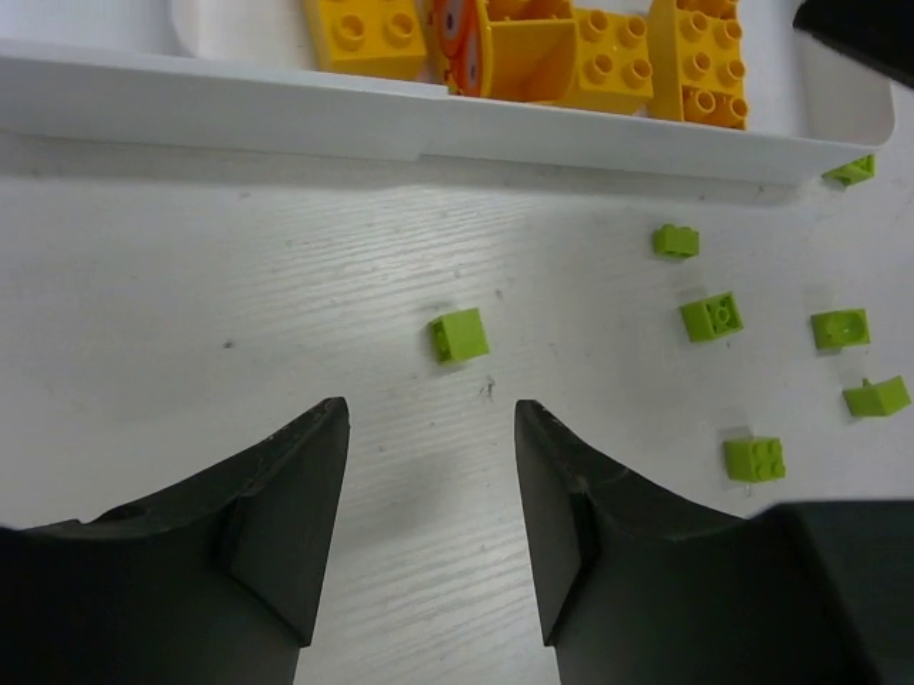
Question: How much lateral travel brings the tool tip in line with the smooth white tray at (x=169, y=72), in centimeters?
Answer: Around 6.5 cm to the left.

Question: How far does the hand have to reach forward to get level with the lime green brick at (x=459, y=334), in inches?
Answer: I'd say 1.4 in.

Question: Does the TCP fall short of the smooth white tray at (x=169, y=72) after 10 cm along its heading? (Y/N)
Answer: N

